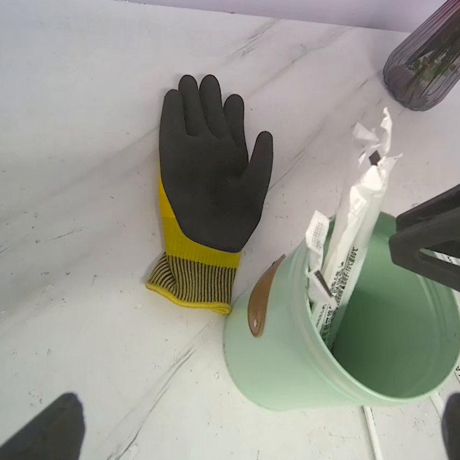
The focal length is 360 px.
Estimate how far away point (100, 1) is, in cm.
41.6
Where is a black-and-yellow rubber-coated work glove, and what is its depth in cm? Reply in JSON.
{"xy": [213, 186], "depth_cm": 35.4}
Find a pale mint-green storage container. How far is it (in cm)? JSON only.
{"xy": [412, 358], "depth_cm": 22.8}
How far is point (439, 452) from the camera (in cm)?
34.4
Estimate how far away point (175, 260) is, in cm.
31.6
